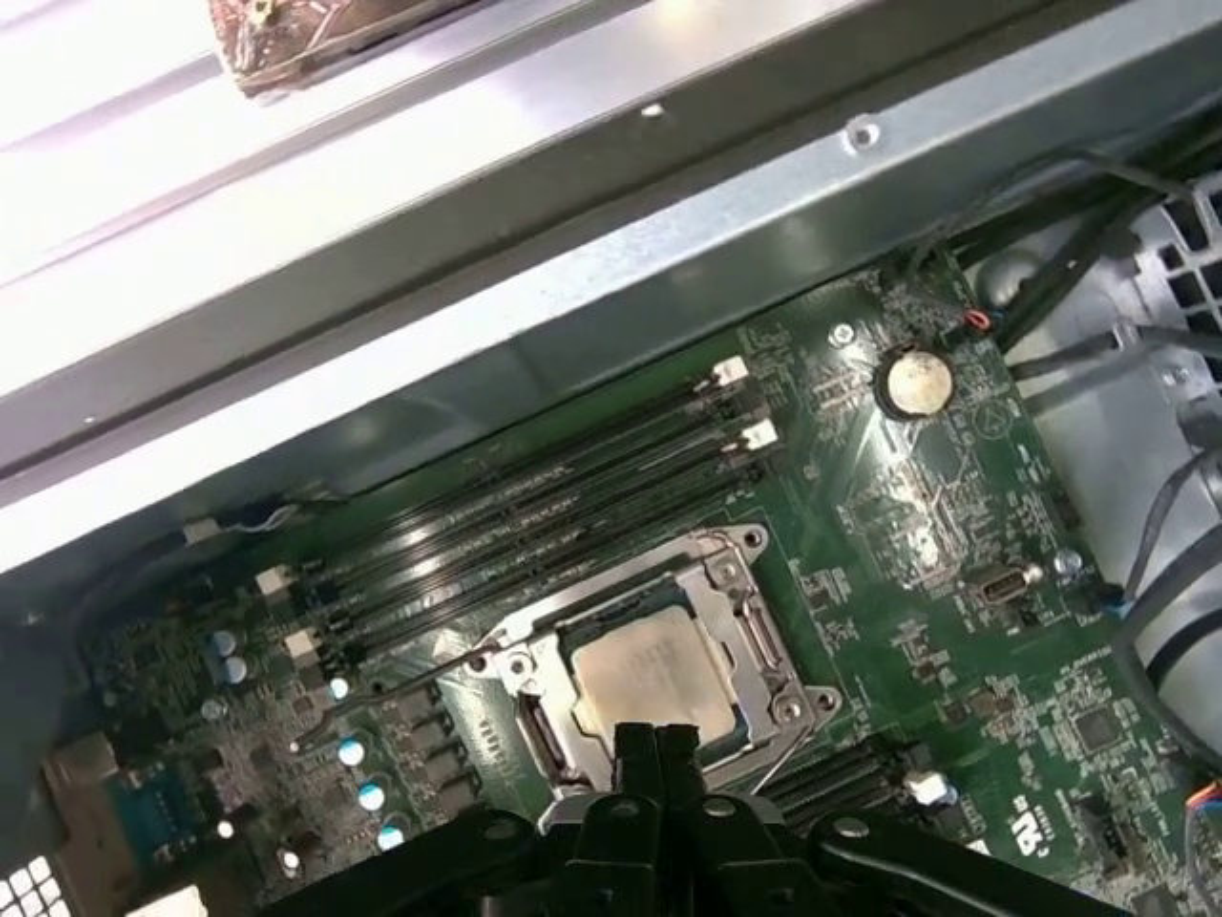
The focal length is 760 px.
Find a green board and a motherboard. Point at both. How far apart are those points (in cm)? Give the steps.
Green board: at (888, 514), depth ≈ 23.7 cm
Motherboard: at (795, 543), depth ≈ 23.7 cm
Gap across the image ≈ 3.1 cm
Depth gap = 23.7 - 23.7 = 0.0 cm
Straight-line distance = √(gap across the image² + depth gap²) = √(3.1² + 0.0²) = 3.1 cm
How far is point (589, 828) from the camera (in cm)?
10.7
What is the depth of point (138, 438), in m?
0.09
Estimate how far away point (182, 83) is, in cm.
26.6
